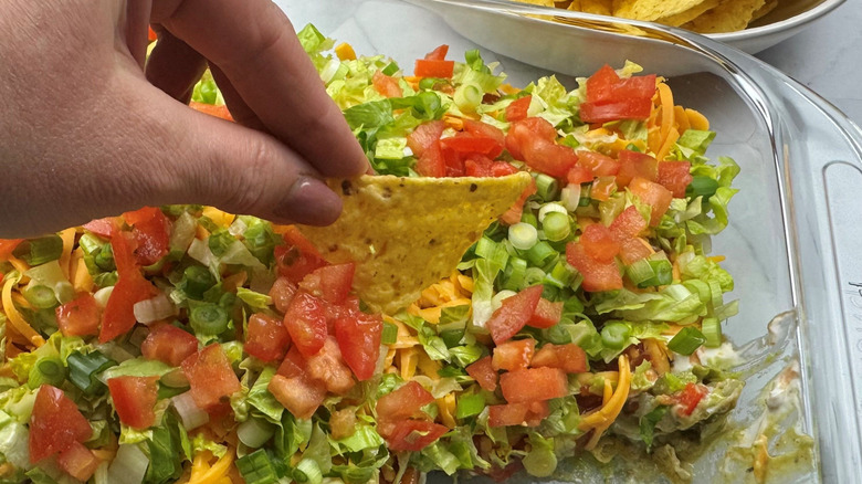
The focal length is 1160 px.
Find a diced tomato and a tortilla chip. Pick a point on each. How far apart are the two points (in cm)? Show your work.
Diced tomato: pixel (124, 291), depth ≈ 28.2 cm
Tortilla chip: pixel (410, 230), depth ≈ 28.2 cm
Difference across the image ≈ 7.1 cm
Depth difference = 28.2 - 28.2 = 0.0 cm
Total distance = sqrt(difference across the image^2 + depth difference^2) = sqrt(7.1^2 + 0.0^2) = 7.1 cm
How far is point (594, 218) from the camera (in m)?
0.322
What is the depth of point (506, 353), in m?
0.290
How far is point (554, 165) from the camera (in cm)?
31.8
